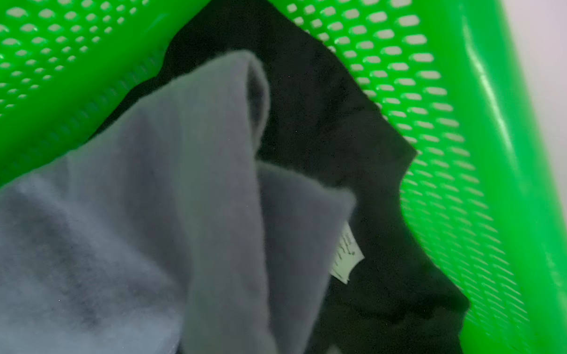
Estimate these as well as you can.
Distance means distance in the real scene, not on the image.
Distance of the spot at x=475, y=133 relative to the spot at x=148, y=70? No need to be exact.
About 15cm
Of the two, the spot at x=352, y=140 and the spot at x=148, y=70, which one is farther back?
The spot at x=352, y=140
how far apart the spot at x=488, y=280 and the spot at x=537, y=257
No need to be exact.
About 5cm
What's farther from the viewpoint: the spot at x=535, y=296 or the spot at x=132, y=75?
The spot at x=535, y=296
